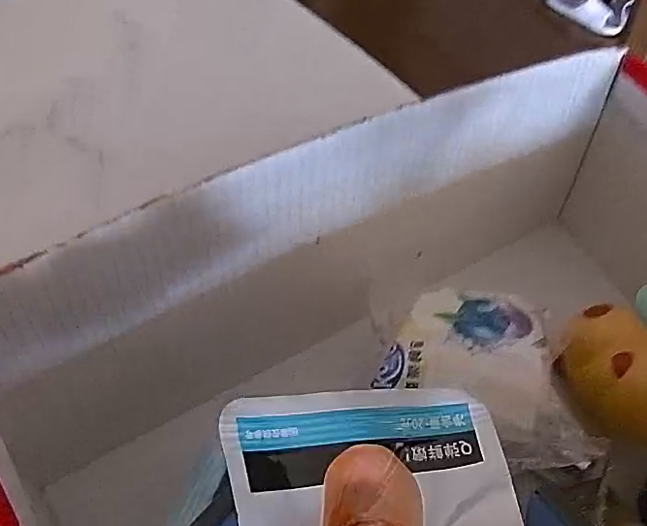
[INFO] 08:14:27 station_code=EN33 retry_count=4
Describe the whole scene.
An open white cardboard box holds a few items, including a white packet with a blue and black label, a clear-wrapped white package with a blue and purple design, and a rounded yellow-orange object with reddish-brown spots. A pale surface with faint grey marks lies beside the box, and a dark brown area shows at the top.
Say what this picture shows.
It shows the inside of an open white cardboard box with a few packaged items in it, next to a pale surface.
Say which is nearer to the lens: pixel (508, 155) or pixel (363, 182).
Pixel (363, 182)
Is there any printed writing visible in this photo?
Yes, there is printed writing on the packaging.
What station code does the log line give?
EN33
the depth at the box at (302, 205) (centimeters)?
23.7 cm
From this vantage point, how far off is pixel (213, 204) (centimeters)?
21.4 cm
